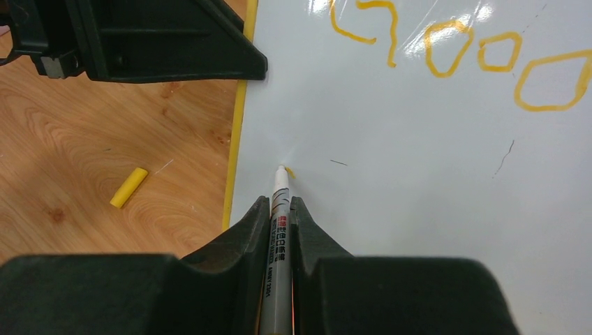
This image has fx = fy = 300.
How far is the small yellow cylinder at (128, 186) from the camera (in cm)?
27.4
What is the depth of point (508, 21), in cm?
13.6
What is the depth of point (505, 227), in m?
0.183
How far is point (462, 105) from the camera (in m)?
0.156
